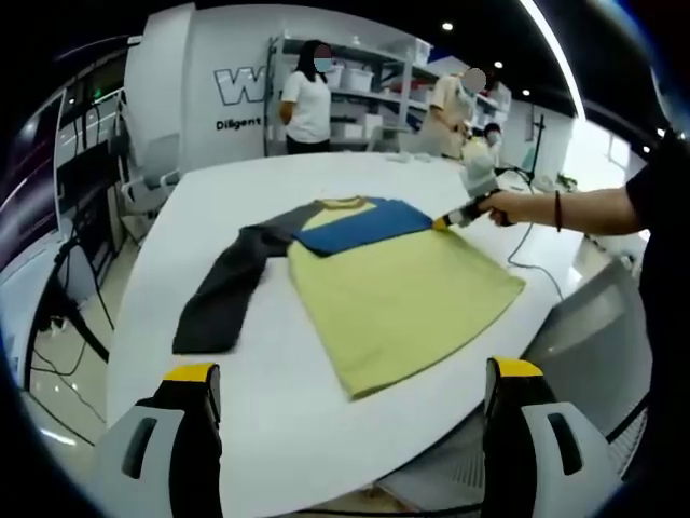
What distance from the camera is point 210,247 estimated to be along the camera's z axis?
1.195ft

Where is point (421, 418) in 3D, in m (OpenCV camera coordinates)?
(0.067, 0.150, 0.170)

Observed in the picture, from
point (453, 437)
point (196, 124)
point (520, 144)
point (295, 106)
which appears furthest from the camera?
point (520, 144)

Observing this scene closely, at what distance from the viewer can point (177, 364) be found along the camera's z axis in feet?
0.59

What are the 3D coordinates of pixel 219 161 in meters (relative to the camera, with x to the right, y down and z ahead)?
(-1.484, -1.106, 2.137)

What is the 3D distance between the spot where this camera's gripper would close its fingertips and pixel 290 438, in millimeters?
117

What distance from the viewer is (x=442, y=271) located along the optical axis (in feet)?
1.18

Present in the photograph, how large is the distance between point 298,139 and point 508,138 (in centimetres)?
509.6

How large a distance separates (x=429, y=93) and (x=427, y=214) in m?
2.85

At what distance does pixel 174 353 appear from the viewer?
190 mm

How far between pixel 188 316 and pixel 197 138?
258.3 centimetres

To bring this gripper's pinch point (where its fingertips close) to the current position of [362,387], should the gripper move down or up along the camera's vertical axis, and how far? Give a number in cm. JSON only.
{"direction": "down", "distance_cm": 7.4}

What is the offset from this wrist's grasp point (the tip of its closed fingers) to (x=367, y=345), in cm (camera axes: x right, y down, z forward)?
(2.1, 4.5, 11.4)

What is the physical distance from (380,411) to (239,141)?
2784 millimetres

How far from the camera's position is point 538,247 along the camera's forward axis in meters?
0.48

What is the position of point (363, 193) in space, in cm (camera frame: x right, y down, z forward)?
(4.0, -18.5, 63.5)

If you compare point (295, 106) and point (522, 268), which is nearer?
point (522, 268)

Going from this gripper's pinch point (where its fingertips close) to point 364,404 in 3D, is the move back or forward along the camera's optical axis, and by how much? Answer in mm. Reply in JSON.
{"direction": "forward", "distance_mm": 59}

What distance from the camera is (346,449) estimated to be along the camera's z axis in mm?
144

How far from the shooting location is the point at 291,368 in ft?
0.68

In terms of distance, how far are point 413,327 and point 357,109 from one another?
315.7 centimetres

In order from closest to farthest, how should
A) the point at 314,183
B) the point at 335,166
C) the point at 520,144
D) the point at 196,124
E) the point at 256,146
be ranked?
the point at 314,183
the point at 335,166
the point at 196,124
the point at 256,146
the point at 520,144

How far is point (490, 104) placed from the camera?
2.99 meters

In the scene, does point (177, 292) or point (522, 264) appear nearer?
point (177, 292)

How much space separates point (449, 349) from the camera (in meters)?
0.24

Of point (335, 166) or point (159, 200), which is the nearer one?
point (335, 166)

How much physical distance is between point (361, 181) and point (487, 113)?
461.3cm
